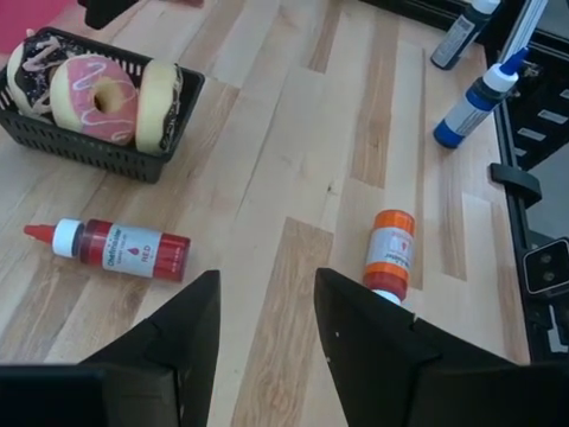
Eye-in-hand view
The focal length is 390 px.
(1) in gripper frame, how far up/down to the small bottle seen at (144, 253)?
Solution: Move the gripper 0.062 m down.
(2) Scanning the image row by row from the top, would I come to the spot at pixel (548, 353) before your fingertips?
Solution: No.
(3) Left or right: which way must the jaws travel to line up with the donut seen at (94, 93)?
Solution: Left, as far as I can tell.
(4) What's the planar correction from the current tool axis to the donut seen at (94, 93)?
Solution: Move 0.129 m left and 0.044 m up.
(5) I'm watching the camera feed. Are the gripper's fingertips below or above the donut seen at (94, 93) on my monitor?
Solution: The gripper's fingertips appear below the donut seen at (94, 93) in the photo.
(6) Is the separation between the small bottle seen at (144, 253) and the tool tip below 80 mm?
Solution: No
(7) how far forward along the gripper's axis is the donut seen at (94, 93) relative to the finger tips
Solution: 0.233 m along the approach axis.
